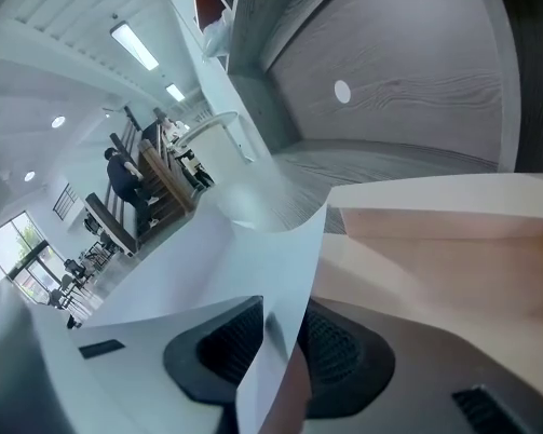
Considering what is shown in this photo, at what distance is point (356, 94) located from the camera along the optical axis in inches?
9.74

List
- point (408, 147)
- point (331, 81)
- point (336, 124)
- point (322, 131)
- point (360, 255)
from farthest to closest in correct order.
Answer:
point (322, 131)
point (336, 124)
point (331, 81)
point (408, 147)
point (360, 255)

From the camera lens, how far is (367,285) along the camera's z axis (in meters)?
0.100

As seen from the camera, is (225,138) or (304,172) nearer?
(304,172)

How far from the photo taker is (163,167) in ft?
7.053

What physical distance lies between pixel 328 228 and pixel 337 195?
2.61 inches

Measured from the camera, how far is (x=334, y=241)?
14.7 centimetres

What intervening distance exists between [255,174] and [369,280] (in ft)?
1.431

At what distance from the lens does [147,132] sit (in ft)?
10.831

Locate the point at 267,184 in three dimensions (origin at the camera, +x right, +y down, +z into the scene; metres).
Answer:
(-0.010, -0.076, 0.367)

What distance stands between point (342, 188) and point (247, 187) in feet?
1.097

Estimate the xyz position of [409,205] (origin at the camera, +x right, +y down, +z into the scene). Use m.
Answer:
(0.073, -0.006, 0.069)

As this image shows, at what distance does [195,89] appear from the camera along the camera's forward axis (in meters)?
3.090

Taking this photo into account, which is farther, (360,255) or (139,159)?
(139,159)

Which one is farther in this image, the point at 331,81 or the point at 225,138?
the point at 225,138

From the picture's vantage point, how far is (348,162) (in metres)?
0.263

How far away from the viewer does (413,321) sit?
67mm

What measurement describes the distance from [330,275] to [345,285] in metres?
0.015

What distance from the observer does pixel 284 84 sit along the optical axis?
434 mm

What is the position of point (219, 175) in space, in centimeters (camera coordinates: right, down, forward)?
(-40.3, -32.2, 120.7)

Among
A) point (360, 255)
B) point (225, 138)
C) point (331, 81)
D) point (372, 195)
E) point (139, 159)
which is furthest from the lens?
point (139, 159)

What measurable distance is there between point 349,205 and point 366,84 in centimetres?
28.4

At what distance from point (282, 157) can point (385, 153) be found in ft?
1.067
